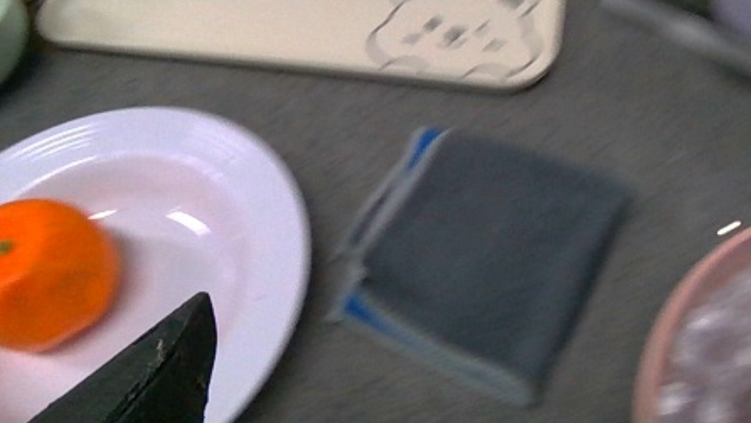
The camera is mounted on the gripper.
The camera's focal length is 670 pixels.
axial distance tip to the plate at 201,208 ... 9.3 in.
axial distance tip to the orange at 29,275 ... 6.1 in.
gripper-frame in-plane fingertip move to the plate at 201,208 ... 5.3 in left and 5.5 in down.
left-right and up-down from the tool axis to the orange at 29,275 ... 7.3 in left and 4.9 in down.
